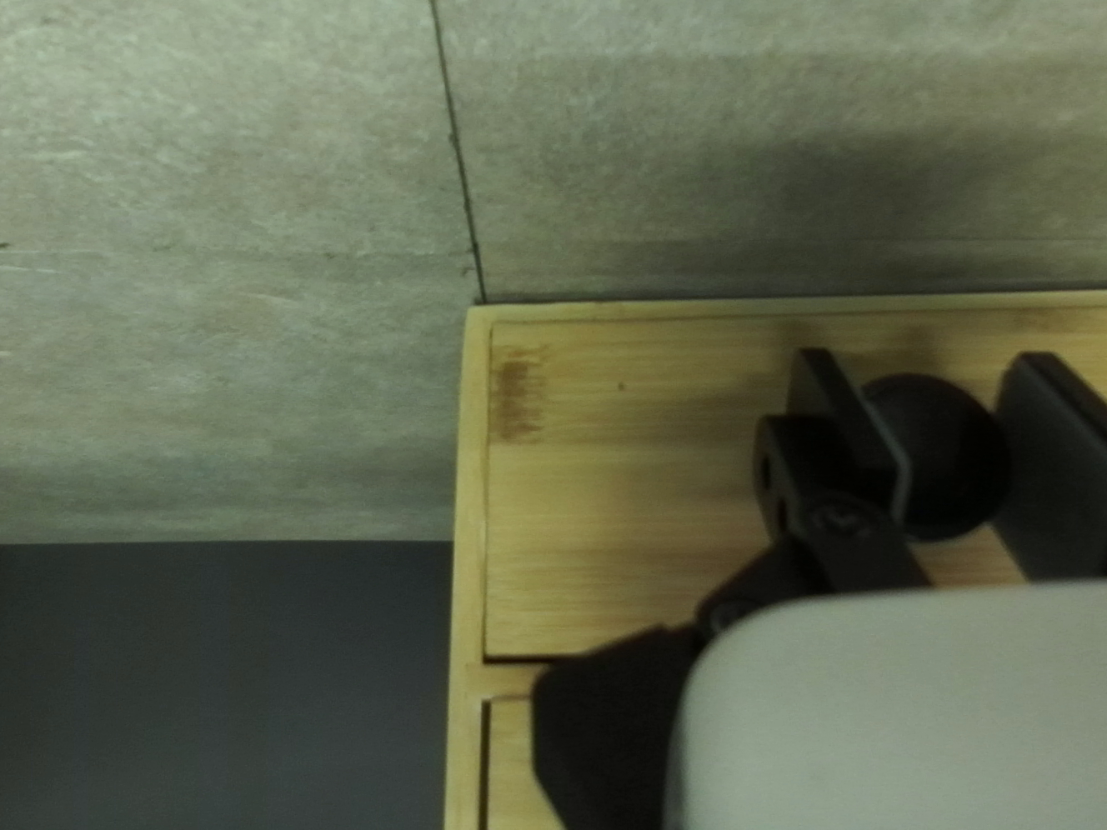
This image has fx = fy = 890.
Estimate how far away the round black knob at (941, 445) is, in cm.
15.3
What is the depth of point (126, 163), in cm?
15.3
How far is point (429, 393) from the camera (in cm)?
26.0
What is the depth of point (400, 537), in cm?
45.9
